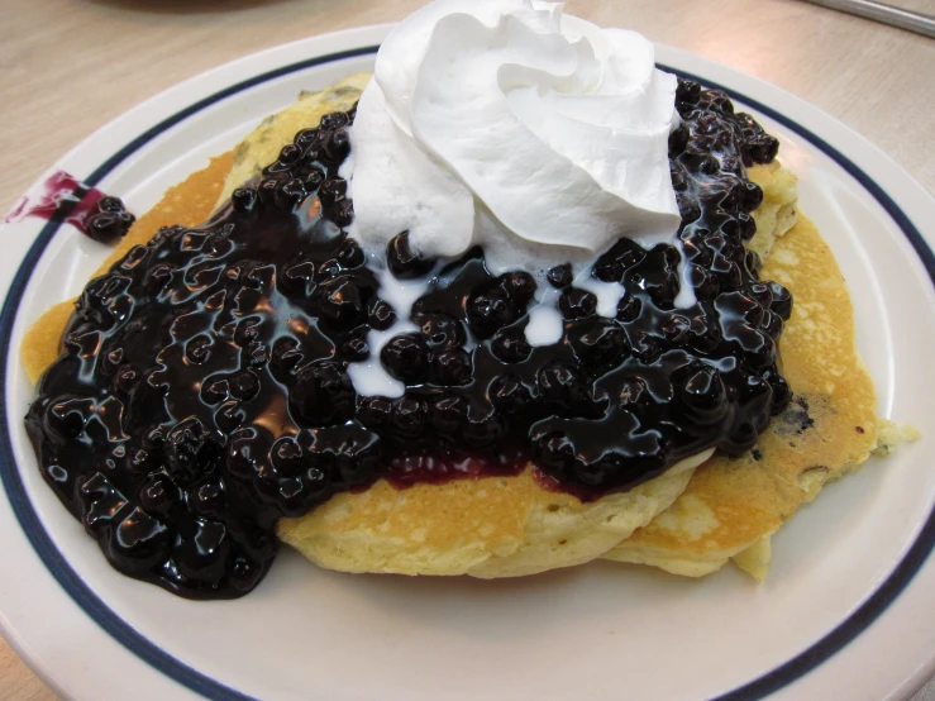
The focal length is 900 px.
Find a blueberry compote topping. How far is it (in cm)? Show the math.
Position in the image: (299, 303)
Endpoints: (33, 429), (780, 290)
Span in pixels = √((780 - 33)² + (429 - 290)²) = 760 px
True span ≈ 18.3 cm
Distance from the camera = focal length · true span / span in pixels = 900 · 18.3 / 760 = 21.7 cm
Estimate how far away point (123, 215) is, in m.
0.295
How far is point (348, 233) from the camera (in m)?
0.233
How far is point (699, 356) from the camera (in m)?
0.215
